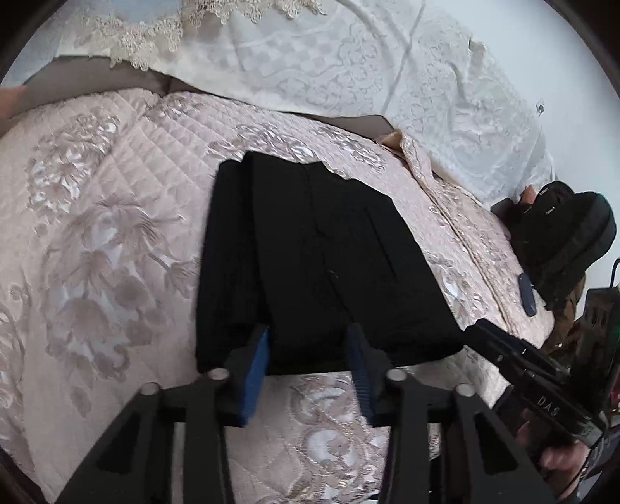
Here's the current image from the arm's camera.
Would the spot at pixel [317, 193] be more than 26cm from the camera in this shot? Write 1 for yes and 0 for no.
0
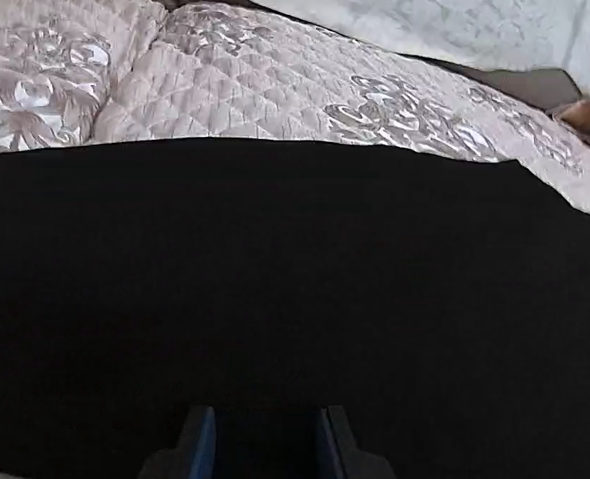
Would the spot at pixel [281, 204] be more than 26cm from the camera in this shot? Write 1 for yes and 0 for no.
0
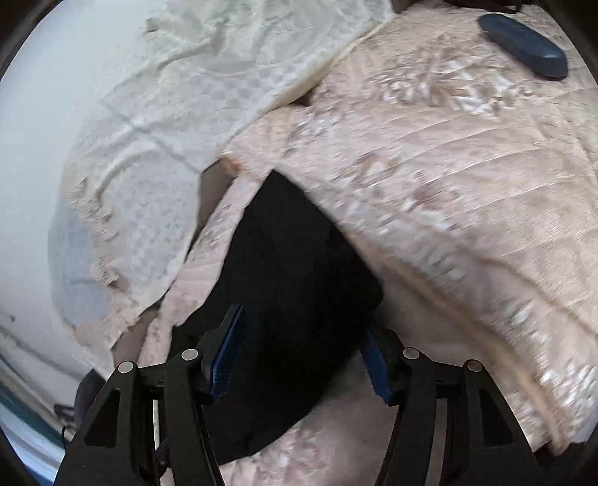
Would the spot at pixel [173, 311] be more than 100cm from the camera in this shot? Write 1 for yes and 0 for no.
0
